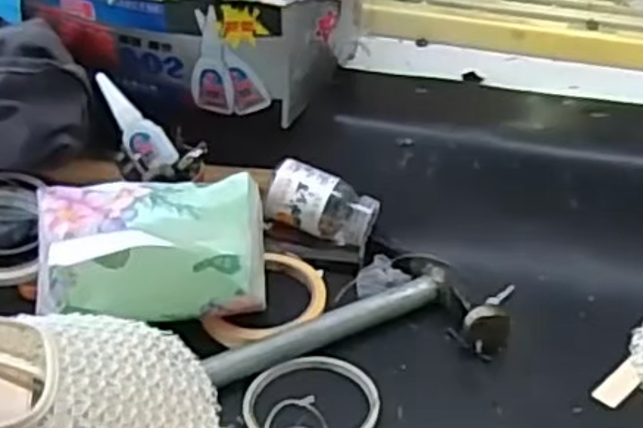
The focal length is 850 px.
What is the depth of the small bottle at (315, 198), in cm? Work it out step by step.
Endpoints: (268, 186), (372, 227)
Physical span ≈ 9.1 cm
Apparent span = √((372 − 268)² + (227 − 186)²) = 112 px
Depth = focal length × physical span ÷ apparent span = 850 × 9.1 ÷ 112 = 69.1 cm
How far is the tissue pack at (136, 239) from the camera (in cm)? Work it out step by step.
Endpoints: (38, 260), (263, 243)
Physical span ≈ 15.4 cm
Apparent span = √((263 − 38)² + (260 − 243)²) = 226 px
Depth = focal length × physical span ÷ apparent span = 850 × 15.4 ÷ 226 = 57.9 cm
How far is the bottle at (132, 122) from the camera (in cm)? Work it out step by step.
Endpoints: (94, 75), (169, 175)
Physical span ≈ 9.5 cm
Apparent span = √((169 − 94)² + (175 − 75)²) = 125 px
Depth = focal length × physical span ÷ apparent span = 850 × 9.5 ÷ 125 = 64.6 cm
